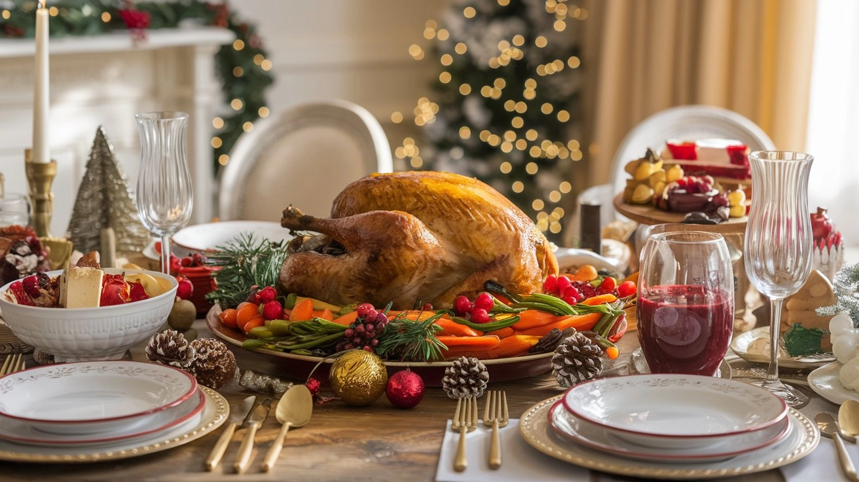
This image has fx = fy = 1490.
Question: Say whether the roasted turkey is located less than 0.9 metres from the camera that shot this. Return JSON.
Answer: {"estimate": false}

Question: How far from the camera would you say the serving platter at column 322, row 371 is? [m] No need to be exact. Return JSON.
Answer: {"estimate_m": 1.8}

Question: I need to know: is the spot at pixel column 435, row 187 nearer the camera than the stacked white plate at column 672, row 418 is? Return JSON.
Answer: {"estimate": false}

Question: Say the depth of the glass of cranberry juice at column 685, row 302. [m] No need to be exact. Return JSON.
Answer: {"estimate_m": 1.7}

Question: checking depth order, the tall fluted wine glass at column 779, row 244 or the spot at pixel column 418, row 217 nearer the camera? Return JSON.
Answer: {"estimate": "tall fluted wine glass at column 779, row 244"}

Question: In this picture, how far from the camera is the gold rimmed charger plate at column 663, row 470? [m] No need to be exact. Return JSON.
Answer: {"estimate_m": 1.5}

Question: Measure how far the glass of cranberry juice at column 685, row 302 and the serving platter at column 322, row 371 are from each other. [m] No need to be exact. Return JSON.
Answer: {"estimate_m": 0.4}

Question: In the actual world, the gold rimmed charger plate at column 663, row 470 is how far from the tall fluted wine glass at column 779, row 244? [m] No need to be exact. Return JSON.
Answer: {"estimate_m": 0.4}

